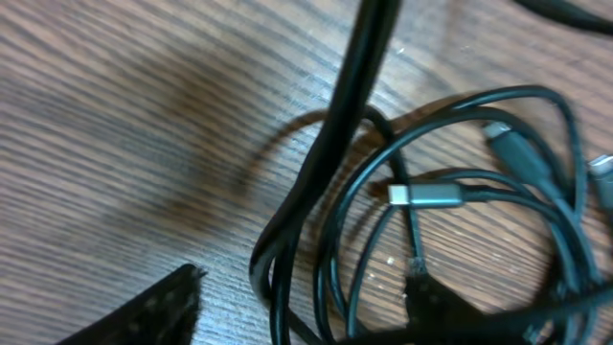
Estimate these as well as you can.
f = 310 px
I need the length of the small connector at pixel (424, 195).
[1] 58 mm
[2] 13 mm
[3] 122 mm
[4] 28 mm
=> 4
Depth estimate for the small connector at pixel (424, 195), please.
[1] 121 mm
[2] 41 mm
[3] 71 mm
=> 1
